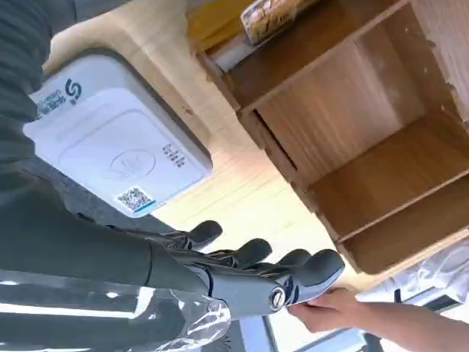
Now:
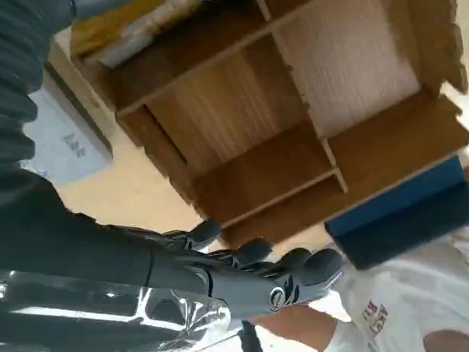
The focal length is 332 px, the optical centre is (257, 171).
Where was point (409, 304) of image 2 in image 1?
out of view
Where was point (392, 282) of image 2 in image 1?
out of view
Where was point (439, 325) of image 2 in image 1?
out of view
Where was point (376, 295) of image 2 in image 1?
out of view
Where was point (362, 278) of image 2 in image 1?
out of view
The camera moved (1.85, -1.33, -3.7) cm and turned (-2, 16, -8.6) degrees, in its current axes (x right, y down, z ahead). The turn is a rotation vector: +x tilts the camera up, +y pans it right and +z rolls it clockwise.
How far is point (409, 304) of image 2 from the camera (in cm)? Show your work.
Match in image 1: out of view, so can't triangulate
Estimated depth ~ 72.6 cm
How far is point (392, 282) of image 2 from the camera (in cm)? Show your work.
Match in image 1: out of view, so can't triangulate
Estimated depth ~ 74.6 cm
